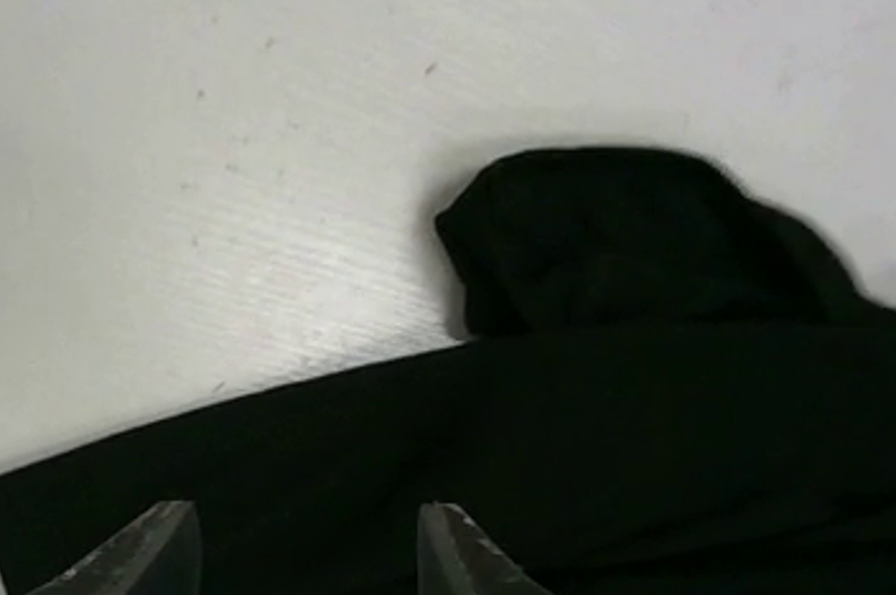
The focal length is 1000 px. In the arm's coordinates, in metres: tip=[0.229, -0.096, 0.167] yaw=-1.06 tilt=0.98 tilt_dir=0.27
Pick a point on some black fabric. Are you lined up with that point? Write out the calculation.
Black fabric: at (724, 451)
Spot straight below the gripper: (141, 501)
Error right in the picture ≈ 0.196 m
Error up in the picture ≈ 0.015 m
Picture right, in the arm's axes = (cos(yaw), sin(yaw)) = (cos(-1.06), sin(-1.06)) = (0.489, -0.872)
Picture up, in the arm's axes = (-sin(yaw), cos(yaw)) = (0.872, 0.489)
Move = error right × picture right + error up × picture up = 0.196 × (0.489, -0.872) + 0.015 × (0.872, 0.489) = (0.109, -0.164) m
New position = tip + move = (0.229, -0.096) + (0.109, -0.164) = (0.338, -0.260) m
Length of the move = √(0.109² + (-0.164)²) = 0.197 m
Lined up (within 0.02 m)? 0.197 ≥ 0.02, so no
